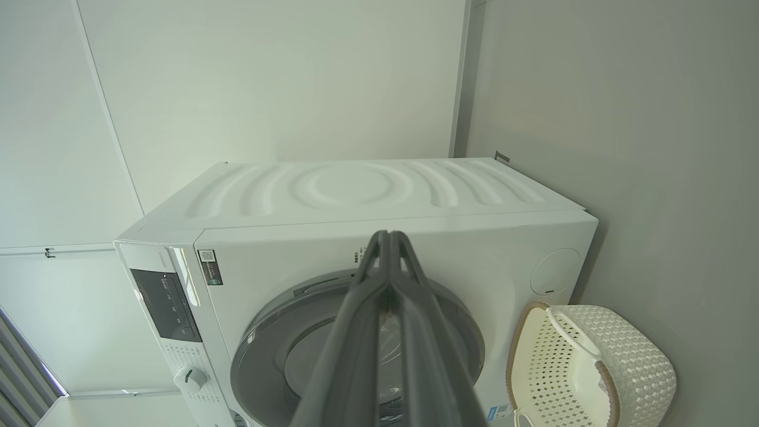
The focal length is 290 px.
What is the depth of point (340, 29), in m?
0.843
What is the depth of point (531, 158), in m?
0.732
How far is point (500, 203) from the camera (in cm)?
57.0
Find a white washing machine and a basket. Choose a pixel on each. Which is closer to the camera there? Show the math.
White washing machine: at (241, 255), depth ≈ 43.4 cm
Basket: at (576, 365), depth ≈ 58.2 cm
Compare the depths: 43.4 < 58.2
Closer: white washing machine
